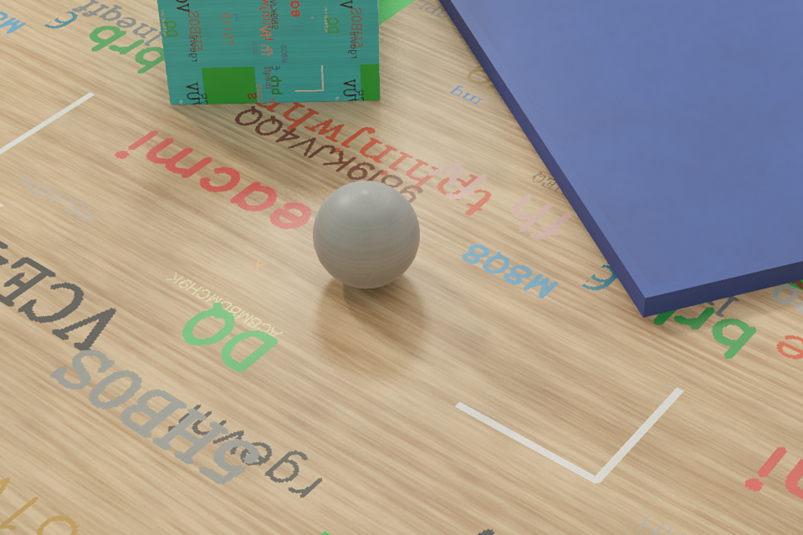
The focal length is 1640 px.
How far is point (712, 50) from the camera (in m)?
0.78
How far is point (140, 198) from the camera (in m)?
0.70
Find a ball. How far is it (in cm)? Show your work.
Position in the image: (366, 234)
Opposite edges: (366, 180), (366, 287)
Size in the image = 287 - 180 = 107 px
Actual size ~ 4.2 cm
Depth = focal length * actual size / size in the image = 1640 * 4.2 / 107 = 64.4 cm
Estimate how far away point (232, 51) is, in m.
0.74
